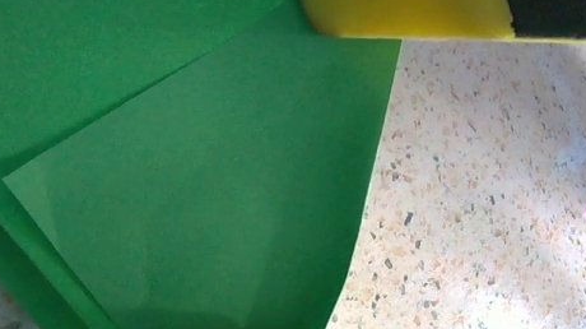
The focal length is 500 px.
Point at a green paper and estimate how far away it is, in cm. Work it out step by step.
Pixel: (201, 208)
Edges: (176, 72), (327, 318)
Size in pixels = √((327 − 176)² + (318 − 72)²) = 289 px
True size ≈ 6.7 cm
Depth = focal length × true size ÷ size in pixels = 500 × 6.7 ÷ 289 = 11.6 cm
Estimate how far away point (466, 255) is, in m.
0.179
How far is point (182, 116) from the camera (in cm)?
10.6
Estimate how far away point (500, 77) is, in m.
0.212
